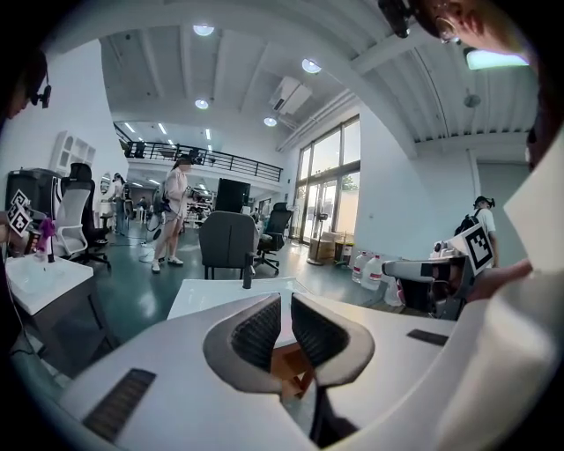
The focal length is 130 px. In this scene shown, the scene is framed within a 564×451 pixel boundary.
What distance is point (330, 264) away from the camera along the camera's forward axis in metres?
2.895

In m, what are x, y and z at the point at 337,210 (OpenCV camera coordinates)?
(1.638, -0.519, 3.804)

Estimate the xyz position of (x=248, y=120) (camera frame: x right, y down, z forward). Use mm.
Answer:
(-1710, -5362, 5487)

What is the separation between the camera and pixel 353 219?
3.321 m

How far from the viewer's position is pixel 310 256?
3.227 meters

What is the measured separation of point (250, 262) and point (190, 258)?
80.12 inches

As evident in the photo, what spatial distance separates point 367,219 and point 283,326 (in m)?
2.937

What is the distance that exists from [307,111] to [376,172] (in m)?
4.114

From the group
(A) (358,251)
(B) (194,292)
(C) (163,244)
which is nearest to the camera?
(B) (194,292)

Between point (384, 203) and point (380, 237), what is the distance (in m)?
0.692

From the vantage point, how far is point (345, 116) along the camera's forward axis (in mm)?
3460

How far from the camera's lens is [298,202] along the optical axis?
571.2cm

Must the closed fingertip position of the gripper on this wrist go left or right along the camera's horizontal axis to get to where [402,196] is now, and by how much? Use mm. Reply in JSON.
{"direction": "right", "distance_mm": 2252}

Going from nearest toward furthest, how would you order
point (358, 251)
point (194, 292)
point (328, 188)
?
point (194, 292)
point (358, 251)
point (328, 188)

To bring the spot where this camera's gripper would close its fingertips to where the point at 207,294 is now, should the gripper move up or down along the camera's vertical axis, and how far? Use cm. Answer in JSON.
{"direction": "down", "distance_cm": 23.8}

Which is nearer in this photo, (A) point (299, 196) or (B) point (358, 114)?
(B) point (358, 114)

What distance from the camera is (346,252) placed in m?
2.844

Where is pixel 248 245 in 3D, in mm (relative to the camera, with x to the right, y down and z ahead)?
(-257, 135, 977)

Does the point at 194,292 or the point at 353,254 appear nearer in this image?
the point at 194,292

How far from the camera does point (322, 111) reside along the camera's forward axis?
3609mm

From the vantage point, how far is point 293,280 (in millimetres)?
771

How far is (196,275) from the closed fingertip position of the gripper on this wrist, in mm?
1898

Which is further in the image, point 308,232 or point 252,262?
point 308,232

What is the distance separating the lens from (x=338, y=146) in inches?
153.75

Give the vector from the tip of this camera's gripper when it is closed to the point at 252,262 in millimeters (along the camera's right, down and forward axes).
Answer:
(-153, 116, 500)

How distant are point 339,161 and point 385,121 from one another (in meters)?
2.677

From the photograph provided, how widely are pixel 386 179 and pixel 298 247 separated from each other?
3.175 metres
